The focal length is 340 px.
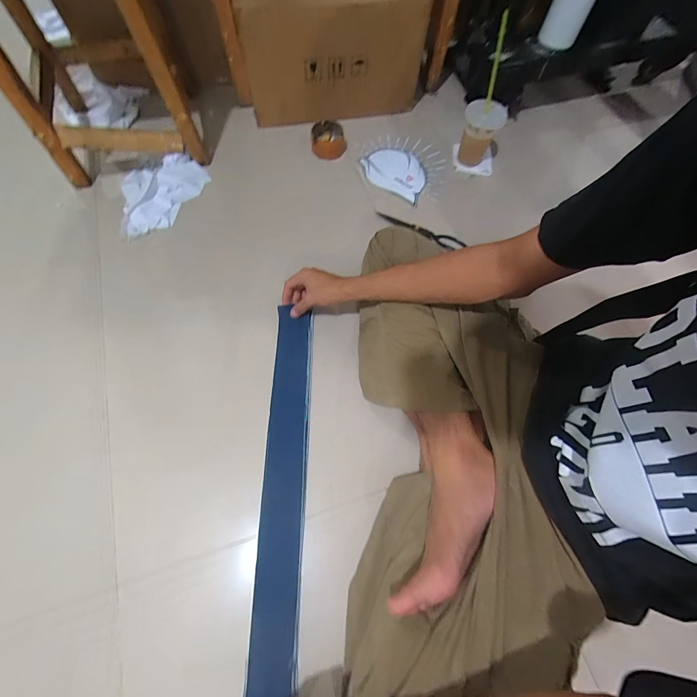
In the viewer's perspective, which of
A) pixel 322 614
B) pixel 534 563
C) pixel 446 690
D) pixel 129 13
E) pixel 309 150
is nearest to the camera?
pixel 446 690

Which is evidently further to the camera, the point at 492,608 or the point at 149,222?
the point at 149,222

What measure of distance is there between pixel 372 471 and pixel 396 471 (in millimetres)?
39

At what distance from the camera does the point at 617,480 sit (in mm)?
309

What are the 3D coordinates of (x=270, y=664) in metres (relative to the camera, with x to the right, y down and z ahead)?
(-0.107, 0.435, 0.464)

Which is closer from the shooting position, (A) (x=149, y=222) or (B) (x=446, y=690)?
(B) (x=446, y=690)

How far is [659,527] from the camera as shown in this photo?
0.28 metres

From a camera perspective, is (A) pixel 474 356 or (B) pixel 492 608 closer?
(B) pixel 492 608

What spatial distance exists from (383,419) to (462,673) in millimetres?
321

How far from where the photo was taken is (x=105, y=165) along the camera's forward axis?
0.82 metres

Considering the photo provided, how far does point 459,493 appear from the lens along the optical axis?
17.56 inches

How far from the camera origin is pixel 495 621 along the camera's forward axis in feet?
1.25

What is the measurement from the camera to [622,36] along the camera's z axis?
2.891 feet

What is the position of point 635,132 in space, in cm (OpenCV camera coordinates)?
(86.3, -64.9, 101.3)

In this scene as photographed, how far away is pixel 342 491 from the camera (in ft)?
1.79

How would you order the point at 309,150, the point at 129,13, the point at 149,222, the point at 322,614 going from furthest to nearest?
the point at 309,150 > the point at 149,222 > the point at 129,13 > the point at 322,614

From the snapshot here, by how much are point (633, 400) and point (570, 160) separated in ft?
3.37

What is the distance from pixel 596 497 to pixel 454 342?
26.3 cm

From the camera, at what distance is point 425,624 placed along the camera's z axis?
39.6 centimetres

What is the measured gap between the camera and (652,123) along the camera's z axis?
1.02 meters

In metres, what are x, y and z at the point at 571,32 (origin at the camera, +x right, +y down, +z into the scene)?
(0.537, -0.761, 0.814)

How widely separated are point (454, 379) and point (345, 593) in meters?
0.36

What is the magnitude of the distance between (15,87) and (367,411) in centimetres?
85.8
